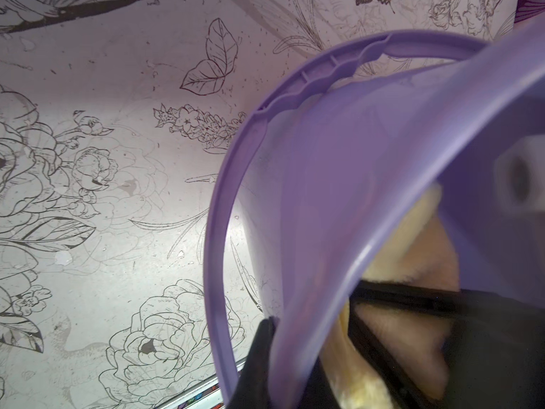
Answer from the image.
(1) Pixel [43, 31] is how far from the camera?
Solution: 0.168 meters.
(2) Give the depth of pixel [53, 130] relative to the camera.
Solution: Close to 0.182 meters.
(3) Say whether pixel [88, 4] is located less than 0.3 meters from the camera that shot this.
Solution: yes
(4) How far apart, point to point, are pixel [88, 4] and pixel [201, 304]?
Solution: About 0.258 meters, straight-line.
(5) I'd like the distance from the camera to pixel [201, 304].
Solution: It's roughly 0.267 meters from the lens.
(6) Pixel [169, 211] is how far from the camera?
Solution: That's 0.230 meters.
(7) Pixel [137, 263] closer than 0.6 meters to the lens?
Solution: yes
(8) In this picture, how far from the camera is pixel [140, 238]?
Solution: Its depth is about 0.225 meters.
